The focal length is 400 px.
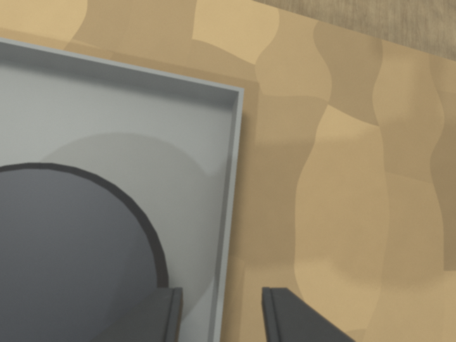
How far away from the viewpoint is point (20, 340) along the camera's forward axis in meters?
0.111

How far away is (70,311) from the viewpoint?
11.6 cm

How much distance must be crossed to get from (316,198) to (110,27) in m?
0.133

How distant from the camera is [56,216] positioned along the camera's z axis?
12.5 cm

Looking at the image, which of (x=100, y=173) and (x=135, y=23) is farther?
(x=135, y=23)

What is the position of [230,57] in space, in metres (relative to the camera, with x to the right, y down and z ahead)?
(0.001, -0.059, 0.210)

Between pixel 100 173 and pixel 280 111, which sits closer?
pixel 100 173

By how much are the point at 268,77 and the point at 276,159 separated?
1.88 inches

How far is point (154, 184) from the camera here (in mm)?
172

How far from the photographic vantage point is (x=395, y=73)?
231 mm

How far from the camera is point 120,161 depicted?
0.567ft

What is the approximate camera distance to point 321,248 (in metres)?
0.181

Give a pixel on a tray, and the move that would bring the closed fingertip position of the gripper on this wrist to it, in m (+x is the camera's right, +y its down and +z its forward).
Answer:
(137, 151), offset (-0.038, -0.042, 0.069)

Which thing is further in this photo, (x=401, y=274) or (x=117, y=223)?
(x=401, y=274)

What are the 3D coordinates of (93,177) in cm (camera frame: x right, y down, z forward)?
(-4.5, 0.2, 13.4)

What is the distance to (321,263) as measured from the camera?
0.178 metres

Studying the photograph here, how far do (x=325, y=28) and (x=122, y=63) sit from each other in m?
0.123

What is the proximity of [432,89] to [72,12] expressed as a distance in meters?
0.202

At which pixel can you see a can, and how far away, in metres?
(71, 254), 0.122 metres
